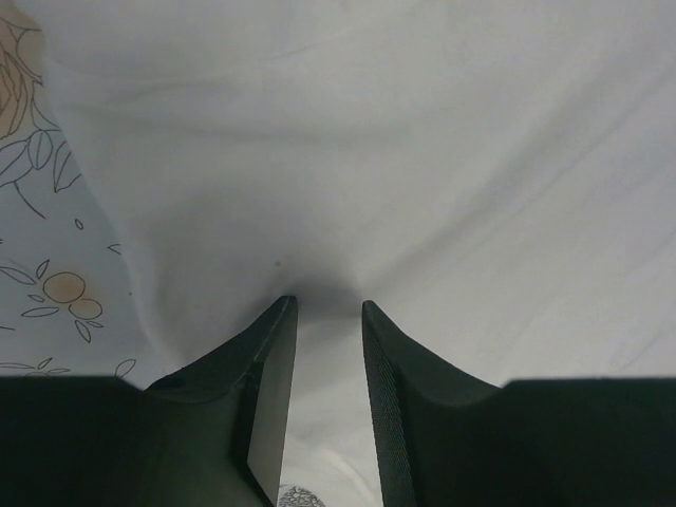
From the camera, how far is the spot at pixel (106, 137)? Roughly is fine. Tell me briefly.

The camera is separated from the spot at pixel (106, 137) by 0.11 m.

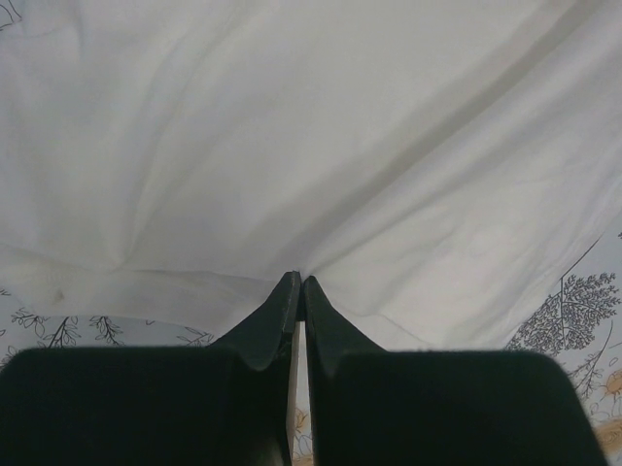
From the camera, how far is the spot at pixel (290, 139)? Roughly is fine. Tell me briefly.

The camera is separated from the spot at pixel (290, 139) by 0.16 m.

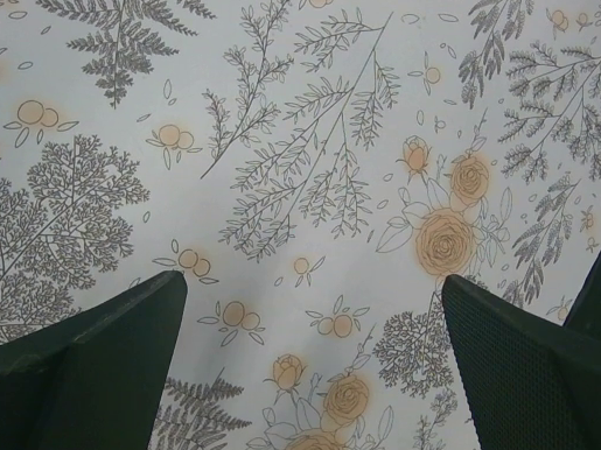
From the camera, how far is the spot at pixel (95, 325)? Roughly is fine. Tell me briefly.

The camera is separated from the spot at pixel (95, 325) by 0.10 m.

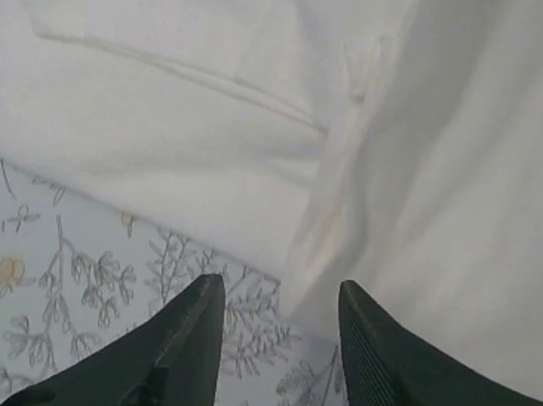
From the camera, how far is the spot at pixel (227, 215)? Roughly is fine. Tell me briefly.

The camera is separated from the spot at pixel (227, 215) by 0.23 m.

